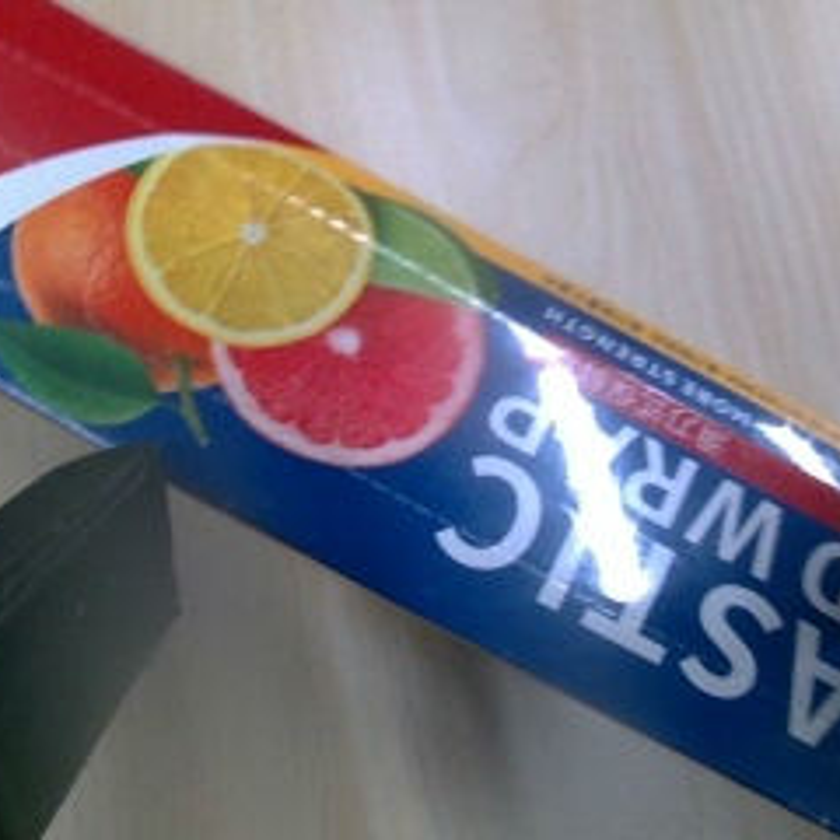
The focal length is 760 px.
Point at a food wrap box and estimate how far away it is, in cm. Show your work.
Location: (5, 187)
Opposite edges: (333, 567), (502, 249)
Size in the image = sqrt((502 - 333)**2 + (567 - 249)**2) = 360 px
True size ~ 4.7 cm
Distance = focal length * true size / size in the image = 760 * 4.7 / 360 = 9.9 cm
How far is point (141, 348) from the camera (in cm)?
9.3
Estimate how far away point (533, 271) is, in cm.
10.3
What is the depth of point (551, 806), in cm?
13.5
